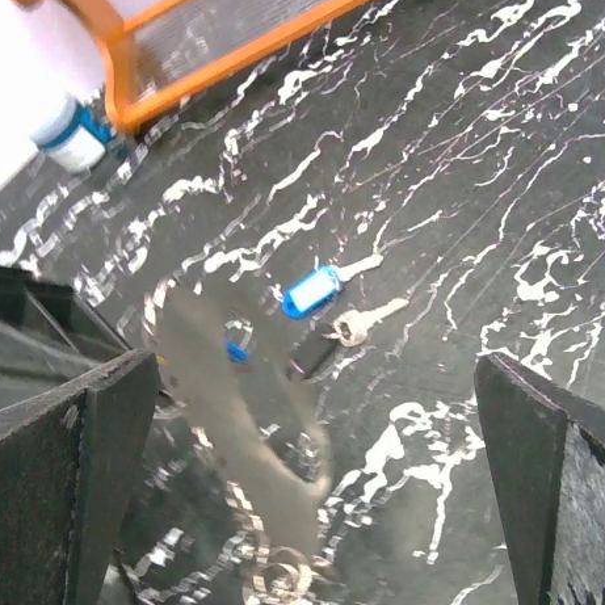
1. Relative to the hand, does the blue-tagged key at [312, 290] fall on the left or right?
left
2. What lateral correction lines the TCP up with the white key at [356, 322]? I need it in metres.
right 0.019
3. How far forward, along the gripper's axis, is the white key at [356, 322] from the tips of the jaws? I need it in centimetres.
15.6
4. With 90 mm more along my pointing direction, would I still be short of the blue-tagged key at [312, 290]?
Yes
